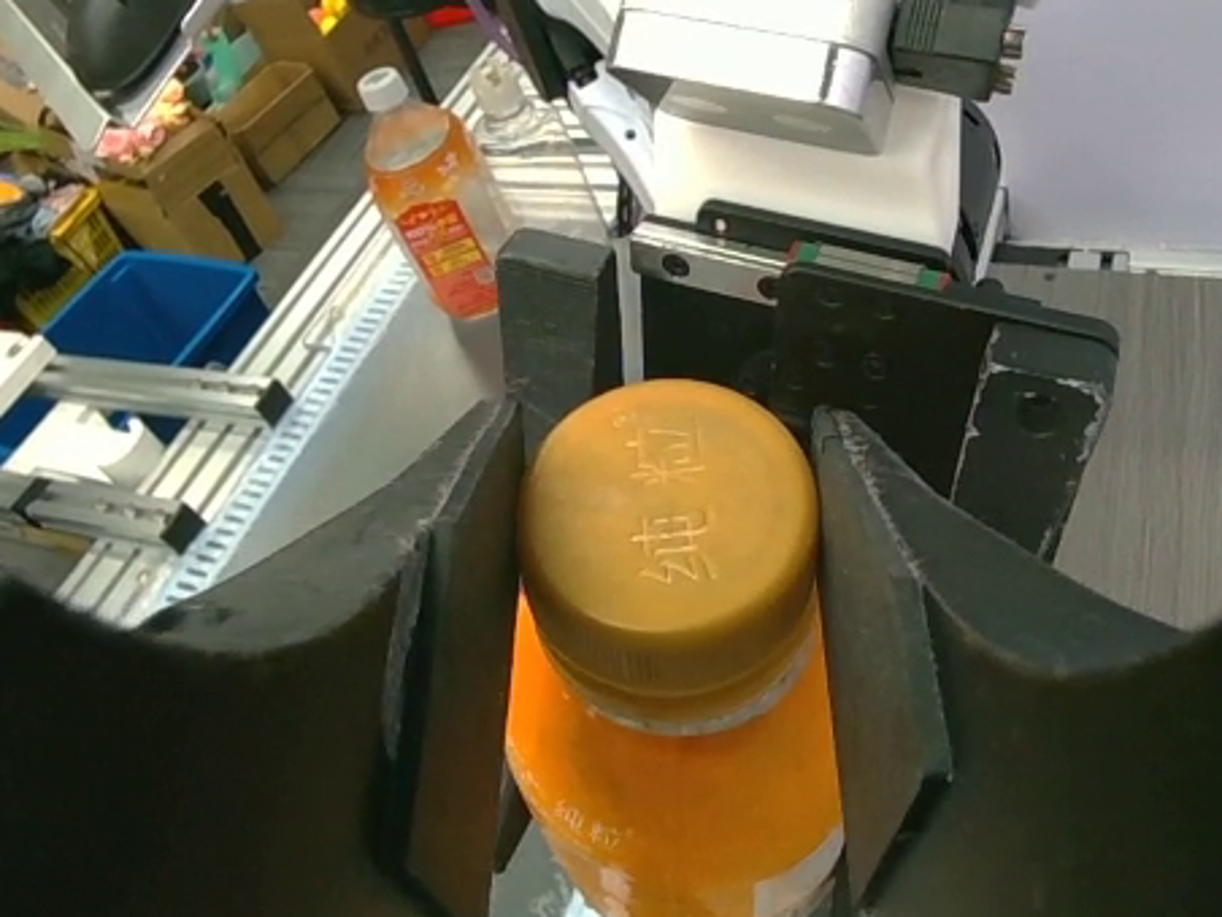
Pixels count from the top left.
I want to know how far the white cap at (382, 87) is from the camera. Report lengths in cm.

About 73.3 centimeters

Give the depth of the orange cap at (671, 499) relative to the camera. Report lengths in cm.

About 12.7 centimeters

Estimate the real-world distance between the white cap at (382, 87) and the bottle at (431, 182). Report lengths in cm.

About 7.2 centimeters

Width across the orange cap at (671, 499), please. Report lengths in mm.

About 35 millimeters

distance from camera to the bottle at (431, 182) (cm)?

About 74.8 centimeters

